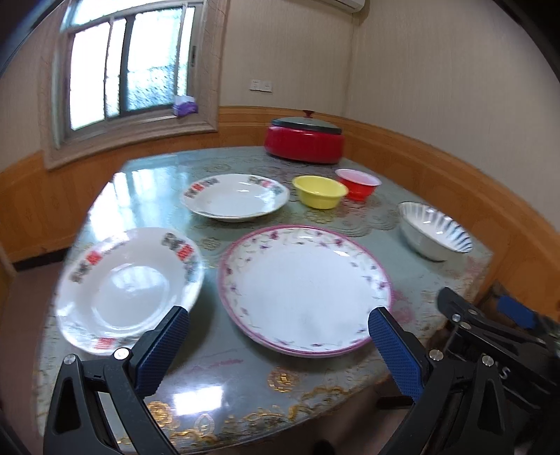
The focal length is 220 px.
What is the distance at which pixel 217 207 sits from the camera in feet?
1.30

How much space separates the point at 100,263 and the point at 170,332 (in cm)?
23.6

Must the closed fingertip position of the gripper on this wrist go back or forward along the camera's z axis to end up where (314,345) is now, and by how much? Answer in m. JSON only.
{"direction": "forward", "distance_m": 0.061}

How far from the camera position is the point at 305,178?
48.2 cm

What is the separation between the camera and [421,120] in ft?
3.35

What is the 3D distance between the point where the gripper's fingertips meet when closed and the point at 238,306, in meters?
0.10

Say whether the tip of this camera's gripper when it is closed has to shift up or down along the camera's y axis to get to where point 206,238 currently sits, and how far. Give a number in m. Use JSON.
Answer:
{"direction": "up", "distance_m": 0.042}

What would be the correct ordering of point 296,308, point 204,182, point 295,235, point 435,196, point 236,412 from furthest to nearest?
point 435,196 > point 204,182 > point 295,235 > point 296,308 > point 236,412

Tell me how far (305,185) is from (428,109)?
4.132 feet

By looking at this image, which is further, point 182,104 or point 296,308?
point 182,104

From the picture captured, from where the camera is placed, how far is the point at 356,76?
1344mm

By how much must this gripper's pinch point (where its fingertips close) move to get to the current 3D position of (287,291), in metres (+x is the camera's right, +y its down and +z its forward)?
(0.010, 0.021, 0.120)

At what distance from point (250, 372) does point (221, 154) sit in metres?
0.78

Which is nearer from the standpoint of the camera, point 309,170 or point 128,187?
point 128,187

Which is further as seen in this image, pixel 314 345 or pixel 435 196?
pixel 435 196

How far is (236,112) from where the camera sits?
1.29 meters

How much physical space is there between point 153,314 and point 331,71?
1.98 m

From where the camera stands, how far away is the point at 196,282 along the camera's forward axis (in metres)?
0.20

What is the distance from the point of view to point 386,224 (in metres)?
0.43

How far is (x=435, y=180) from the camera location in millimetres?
1066

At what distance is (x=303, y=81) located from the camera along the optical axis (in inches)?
52.07

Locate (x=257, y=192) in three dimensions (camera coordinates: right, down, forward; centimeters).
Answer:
(-4.4, -10.8, 44.2)

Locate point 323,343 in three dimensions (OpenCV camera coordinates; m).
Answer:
(0.045, 0.099, 0.194)

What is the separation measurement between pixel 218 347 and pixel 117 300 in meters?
0.14

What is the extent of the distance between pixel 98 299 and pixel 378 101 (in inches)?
74.39

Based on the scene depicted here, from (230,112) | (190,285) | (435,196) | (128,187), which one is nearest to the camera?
(190,285)

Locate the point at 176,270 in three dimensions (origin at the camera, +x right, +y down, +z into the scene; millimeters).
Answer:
(-121, 32, 232)
